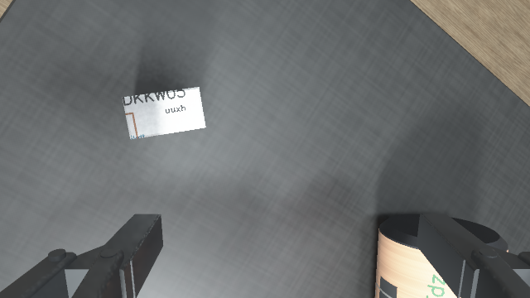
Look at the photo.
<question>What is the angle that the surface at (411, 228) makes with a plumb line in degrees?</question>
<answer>0°.</answer>
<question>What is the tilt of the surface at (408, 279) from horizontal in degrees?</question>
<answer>64°.</answer>
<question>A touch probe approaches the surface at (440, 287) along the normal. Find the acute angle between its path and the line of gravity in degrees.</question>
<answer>38°.</answer>
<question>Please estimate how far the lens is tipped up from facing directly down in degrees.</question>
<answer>16°.</answer>
